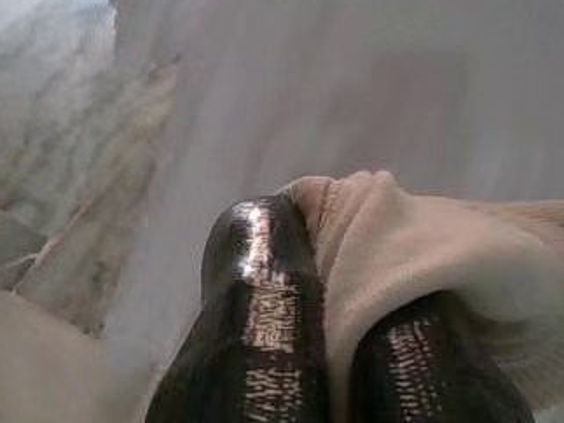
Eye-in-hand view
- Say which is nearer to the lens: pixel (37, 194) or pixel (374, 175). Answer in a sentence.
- Pretty sure it's pixel (374, 175).
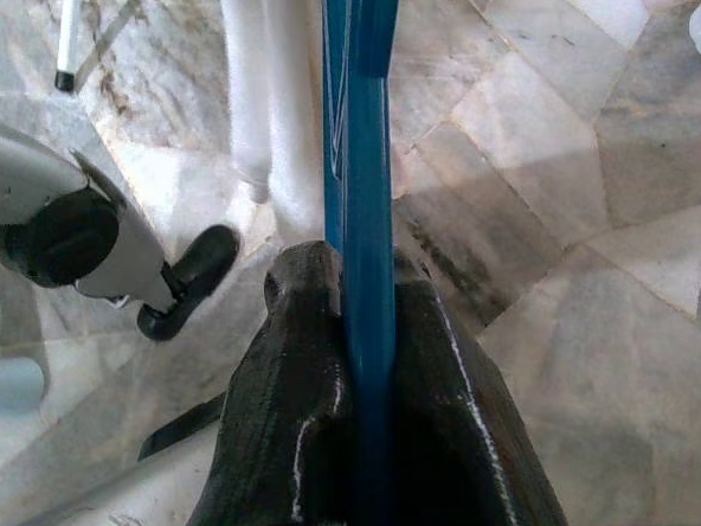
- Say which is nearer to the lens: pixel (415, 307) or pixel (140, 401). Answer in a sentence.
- Pretty sure it's pixel (415, 307).
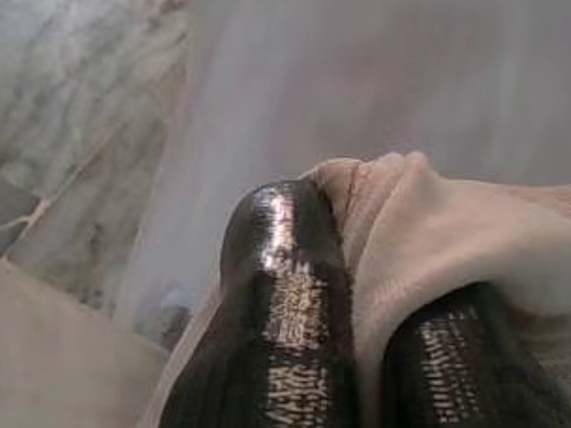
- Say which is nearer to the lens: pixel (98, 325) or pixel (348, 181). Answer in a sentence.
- Pretty sure it's pixel (348, 181).
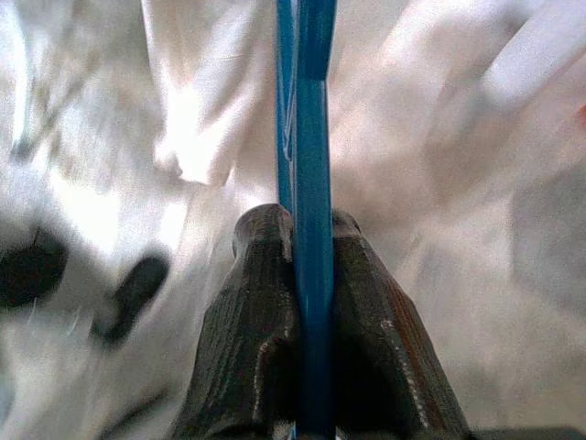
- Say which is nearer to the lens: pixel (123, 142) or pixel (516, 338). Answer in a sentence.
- Pretty sure it's pixel (516, 338).
